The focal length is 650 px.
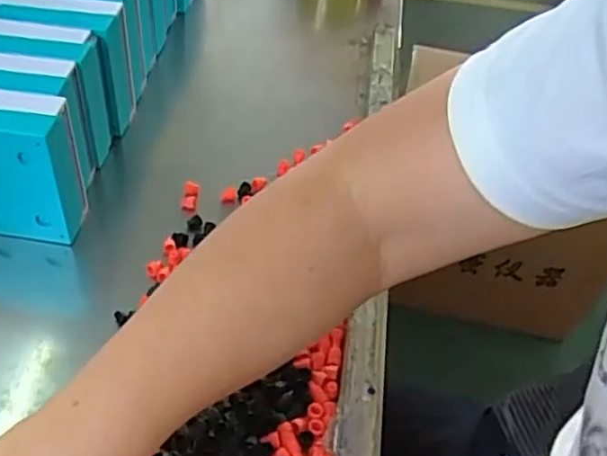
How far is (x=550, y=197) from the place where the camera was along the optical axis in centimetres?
28.2

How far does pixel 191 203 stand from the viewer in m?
0.526

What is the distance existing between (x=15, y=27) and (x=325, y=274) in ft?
1.136

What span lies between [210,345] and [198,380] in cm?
1.7

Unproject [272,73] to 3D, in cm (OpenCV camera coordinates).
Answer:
(-3.3, -14.8, 65.3)

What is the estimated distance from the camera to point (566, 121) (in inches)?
10.34

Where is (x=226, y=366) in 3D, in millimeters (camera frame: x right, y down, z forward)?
(-37, 65, 299)

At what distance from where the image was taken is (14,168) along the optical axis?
434 millimetres

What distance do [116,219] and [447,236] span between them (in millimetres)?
349

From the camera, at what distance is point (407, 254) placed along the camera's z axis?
327 mm

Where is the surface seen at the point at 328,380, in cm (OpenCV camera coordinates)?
(1.5, 10.0, 42.5)

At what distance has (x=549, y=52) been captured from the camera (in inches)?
10.61

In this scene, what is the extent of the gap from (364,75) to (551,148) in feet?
1.360

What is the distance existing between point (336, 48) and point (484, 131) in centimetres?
42.9

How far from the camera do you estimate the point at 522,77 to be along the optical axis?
273mm

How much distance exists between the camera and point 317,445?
39.2 cm

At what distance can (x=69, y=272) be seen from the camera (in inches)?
20.37
